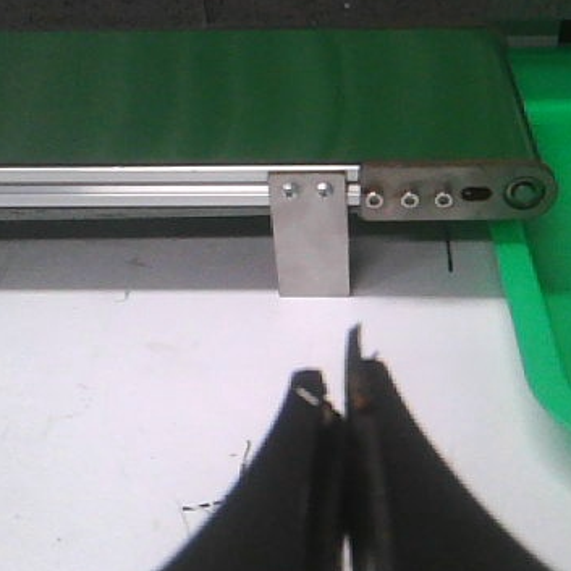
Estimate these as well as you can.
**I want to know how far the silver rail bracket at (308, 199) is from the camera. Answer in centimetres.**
34

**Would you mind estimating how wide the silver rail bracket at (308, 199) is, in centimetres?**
3

